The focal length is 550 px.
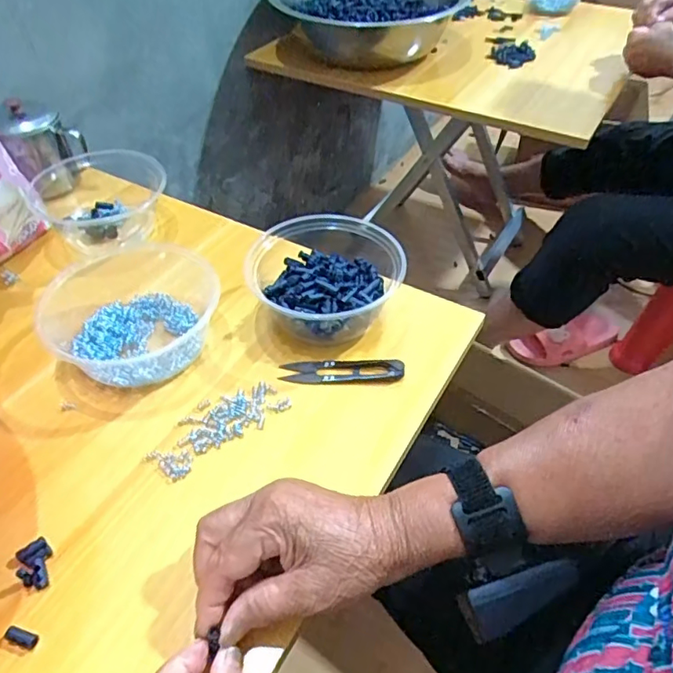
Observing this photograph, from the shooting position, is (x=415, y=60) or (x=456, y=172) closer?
(x=415, y=60)

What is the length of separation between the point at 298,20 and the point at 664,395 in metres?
0.762

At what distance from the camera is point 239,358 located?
0.472 m

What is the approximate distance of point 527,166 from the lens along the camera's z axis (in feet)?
4.321

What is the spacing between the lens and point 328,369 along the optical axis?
1.517ft

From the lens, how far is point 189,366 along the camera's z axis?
46.3cm

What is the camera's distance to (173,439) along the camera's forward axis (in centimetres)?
41.9

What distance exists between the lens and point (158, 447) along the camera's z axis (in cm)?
41.4

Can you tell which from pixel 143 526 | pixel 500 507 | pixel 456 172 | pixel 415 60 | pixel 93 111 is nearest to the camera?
pixel 500 507

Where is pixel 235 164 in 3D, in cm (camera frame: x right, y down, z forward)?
(-18.8, -32.0, 102.0)

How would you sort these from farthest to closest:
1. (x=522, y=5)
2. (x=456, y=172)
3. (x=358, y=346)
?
(x=456, y=172)
(x=522, y=5)
(x=358, y=346)

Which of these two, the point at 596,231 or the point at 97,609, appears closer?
the point at 97,609

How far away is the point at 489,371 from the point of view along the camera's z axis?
0.826m

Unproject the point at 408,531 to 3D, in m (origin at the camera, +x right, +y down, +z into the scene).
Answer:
(0.042, 0.113, 0.317)

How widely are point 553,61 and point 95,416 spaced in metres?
0.957

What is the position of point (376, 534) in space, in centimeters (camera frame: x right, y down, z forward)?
(2.3, 11.4, 31.4)

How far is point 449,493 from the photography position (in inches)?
12.74

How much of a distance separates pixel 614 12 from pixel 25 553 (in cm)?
134.0

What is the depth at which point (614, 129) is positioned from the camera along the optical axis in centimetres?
112.5

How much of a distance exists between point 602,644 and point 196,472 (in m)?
0.274

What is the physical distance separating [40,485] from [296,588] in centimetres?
21.1

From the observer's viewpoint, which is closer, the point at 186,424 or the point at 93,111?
the point at 186,424

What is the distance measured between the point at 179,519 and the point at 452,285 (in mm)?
1017
